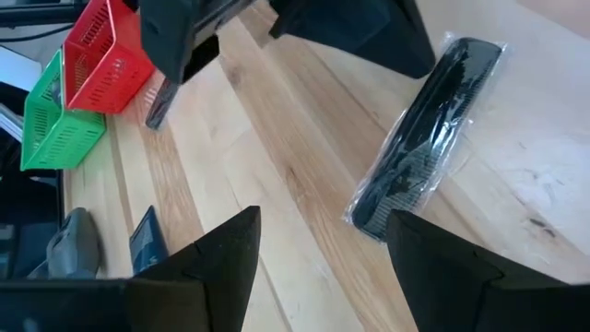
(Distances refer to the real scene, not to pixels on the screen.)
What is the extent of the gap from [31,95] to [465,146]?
58.2cm

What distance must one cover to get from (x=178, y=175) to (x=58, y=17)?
0.339m

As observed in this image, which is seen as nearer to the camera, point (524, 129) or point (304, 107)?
point (524, 129)

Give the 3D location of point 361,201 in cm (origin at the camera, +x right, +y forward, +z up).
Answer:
(4.1, 18.5, -2.1)

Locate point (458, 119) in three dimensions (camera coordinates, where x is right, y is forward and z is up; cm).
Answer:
(9.1, 16.5, 2.6)

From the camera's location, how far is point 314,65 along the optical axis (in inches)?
9.19

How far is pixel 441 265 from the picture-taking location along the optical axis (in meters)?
0.072

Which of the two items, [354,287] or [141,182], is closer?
[354,287]

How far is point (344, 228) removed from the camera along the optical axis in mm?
187

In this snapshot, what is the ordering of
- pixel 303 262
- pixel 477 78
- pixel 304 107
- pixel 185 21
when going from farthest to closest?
pixel 304 107 > pixel 303 262 > pixel 477 78 > pixel 185 21

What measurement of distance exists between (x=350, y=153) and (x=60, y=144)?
0.388 metres

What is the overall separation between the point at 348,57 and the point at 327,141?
6.5cm

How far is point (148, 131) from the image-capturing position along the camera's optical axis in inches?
13.65

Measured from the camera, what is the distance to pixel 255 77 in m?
0.267

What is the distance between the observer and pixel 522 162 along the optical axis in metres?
0.145

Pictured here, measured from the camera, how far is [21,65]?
20.19 inches

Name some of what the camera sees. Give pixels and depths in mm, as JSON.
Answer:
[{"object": "comb", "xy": [428, 130], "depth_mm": 173}]

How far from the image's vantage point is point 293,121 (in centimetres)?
23.1
